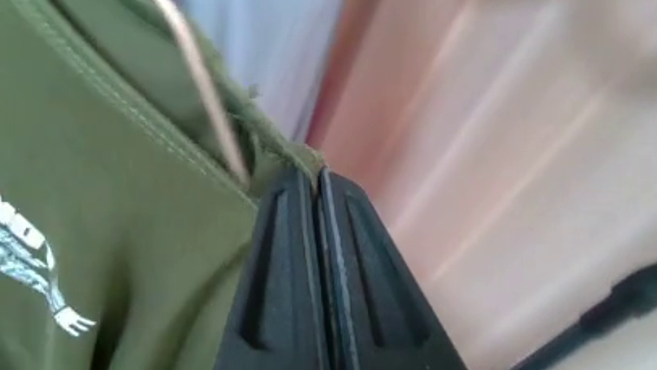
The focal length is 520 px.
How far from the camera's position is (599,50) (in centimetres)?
59.0

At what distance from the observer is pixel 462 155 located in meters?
0.741

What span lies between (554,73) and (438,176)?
21.4 centimetres

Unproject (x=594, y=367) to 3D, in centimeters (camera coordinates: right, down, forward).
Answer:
(39.9, 27.7, 82.4)

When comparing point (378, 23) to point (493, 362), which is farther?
point (493, 362)

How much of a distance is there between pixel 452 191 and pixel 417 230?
0.346ft

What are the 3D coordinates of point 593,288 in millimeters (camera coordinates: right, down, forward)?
(357, 142, 748)

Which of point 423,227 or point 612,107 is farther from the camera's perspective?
point 423,227

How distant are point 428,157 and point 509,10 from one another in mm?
228

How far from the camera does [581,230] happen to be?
710 millimetres

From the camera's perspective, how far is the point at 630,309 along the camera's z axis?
1.458 feet

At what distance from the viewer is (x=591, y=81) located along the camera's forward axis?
61.1 cm

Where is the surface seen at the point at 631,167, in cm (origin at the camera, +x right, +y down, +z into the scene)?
(34.2, -1.9, 63.7)

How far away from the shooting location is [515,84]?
0.654 m

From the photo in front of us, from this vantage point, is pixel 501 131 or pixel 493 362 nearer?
pixel 501 131

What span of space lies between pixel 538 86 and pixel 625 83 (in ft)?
0.281

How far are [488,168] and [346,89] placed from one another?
0.226 m

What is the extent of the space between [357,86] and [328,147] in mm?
128

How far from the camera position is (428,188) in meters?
0.799

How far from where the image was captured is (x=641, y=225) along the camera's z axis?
26.35 inches

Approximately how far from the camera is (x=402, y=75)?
2.357 feet
